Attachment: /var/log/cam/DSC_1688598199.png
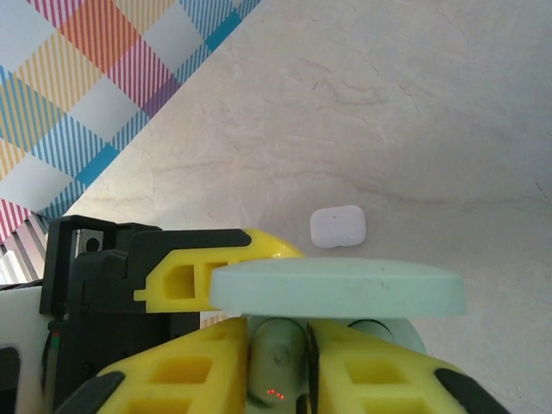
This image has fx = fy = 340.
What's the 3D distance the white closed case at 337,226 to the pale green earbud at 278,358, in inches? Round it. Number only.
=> 11
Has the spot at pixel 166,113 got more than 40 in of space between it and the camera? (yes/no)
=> No
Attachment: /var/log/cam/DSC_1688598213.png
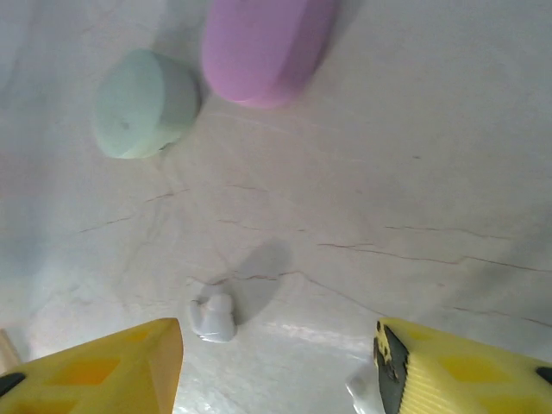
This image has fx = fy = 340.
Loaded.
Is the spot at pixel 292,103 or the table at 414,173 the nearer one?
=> table at 414,173
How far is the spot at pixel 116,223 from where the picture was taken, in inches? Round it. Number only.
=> 8
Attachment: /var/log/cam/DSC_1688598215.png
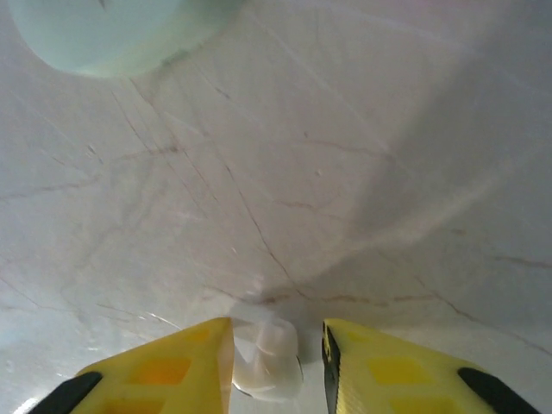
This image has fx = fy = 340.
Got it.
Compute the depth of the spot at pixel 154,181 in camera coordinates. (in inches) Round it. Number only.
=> 4
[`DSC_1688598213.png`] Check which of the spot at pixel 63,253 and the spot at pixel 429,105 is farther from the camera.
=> spot at pixel 63,253
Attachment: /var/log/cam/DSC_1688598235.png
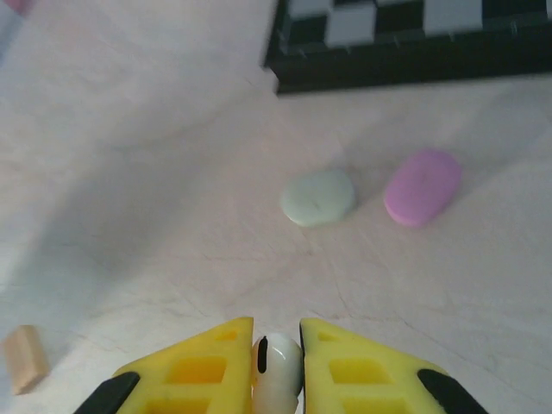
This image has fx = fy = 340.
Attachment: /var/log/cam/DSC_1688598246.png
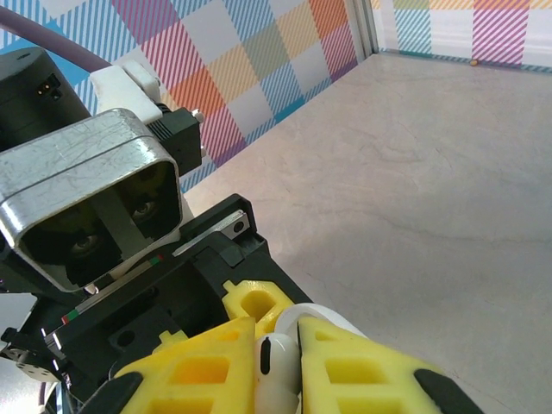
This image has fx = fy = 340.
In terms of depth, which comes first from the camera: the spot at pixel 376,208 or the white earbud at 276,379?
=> white earbud at 276,379
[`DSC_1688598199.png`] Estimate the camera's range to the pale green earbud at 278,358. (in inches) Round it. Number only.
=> 3
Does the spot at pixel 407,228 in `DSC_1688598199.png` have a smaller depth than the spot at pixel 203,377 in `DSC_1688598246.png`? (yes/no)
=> No
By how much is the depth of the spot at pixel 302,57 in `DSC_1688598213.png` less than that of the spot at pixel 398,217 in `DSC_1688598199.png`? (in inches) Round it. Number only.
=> 10
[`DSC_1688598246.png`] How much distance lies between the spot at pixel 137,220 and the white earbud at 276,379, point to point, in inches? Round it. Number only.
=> 2
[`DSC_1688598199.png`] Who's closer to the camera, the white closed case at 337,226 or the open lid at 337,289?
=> open lid
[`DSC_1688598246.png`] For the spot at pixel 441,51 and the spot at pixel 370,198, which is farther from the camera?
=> spot at pixel 441,51
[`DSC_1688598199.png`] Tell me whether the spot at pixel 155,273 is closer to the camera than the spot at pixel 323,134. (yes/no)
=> Yes
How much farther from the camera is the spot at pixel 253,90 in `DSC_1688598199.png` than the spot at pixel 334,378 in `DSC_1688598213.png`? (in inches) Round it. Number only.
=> 15
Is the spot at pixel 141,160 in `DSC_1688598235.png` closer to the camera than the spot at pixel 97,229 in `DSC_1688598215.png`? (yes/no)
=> No
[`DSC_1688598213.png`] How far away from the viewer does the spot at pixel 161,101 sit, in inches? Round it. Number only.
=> 6
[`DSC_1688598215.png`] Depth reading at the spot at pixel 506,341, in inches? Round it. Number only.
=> 3
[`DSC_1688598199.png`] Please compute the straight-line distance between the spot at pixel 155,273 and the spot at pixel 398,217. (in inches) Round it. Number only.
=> 12
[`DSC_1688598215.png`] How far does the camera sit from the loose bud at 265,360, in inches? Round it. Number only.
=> 4
